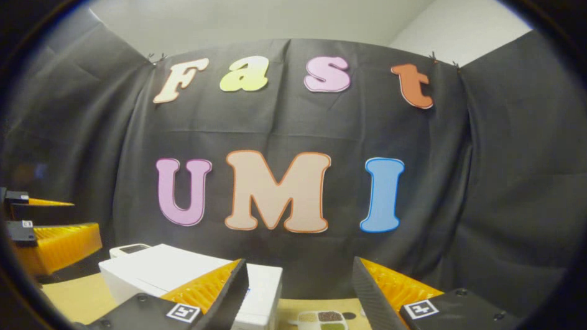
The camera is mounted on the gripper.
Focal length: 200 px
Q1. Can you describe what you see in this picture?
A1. Through a fisheye view, orange-and-black gripper fingers with marker tags reach toward a white box on a table, in front of a black curtain with colorful letters spelling 'Fast UMI'.

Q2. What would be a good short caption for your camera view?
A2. Colorful letters on a black curtain

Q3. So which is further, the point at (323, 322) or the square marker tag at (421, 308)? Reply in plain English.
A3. The point at (323, 322).

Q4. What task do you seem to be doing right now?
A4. It isn't clear, but my open gripper is near a white box on the table, perhaps to handle something there.

